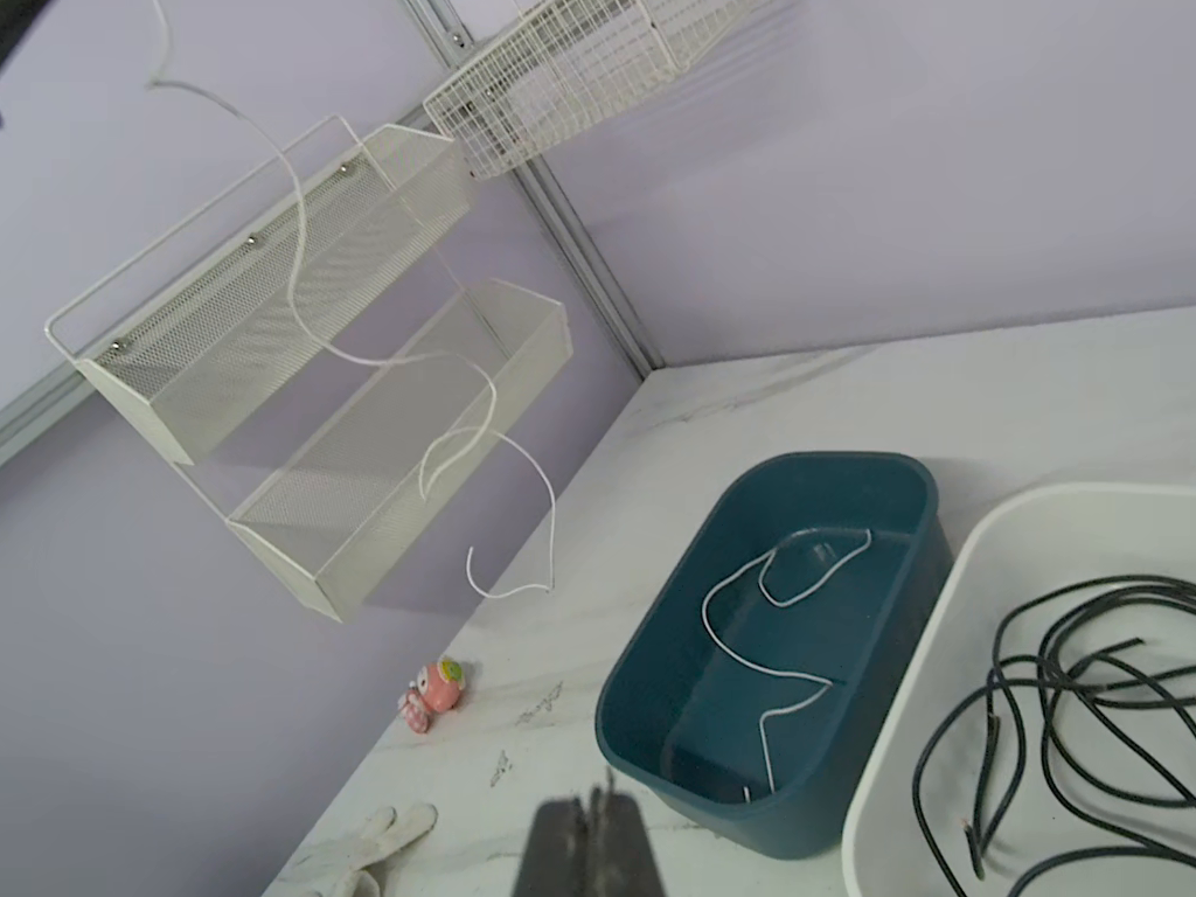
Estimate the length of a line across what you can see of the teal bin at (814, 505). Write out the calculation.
Physical span ≈ 25.1 cm
Edges: (697, 820), (848, 452)
Span in the image = √((848 − 697)² + (820 − 452)²) = 398 px
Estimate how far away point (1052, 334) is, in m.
0.609
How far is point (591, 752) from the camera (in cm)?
56.2
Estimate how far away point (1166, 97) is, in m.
0.511
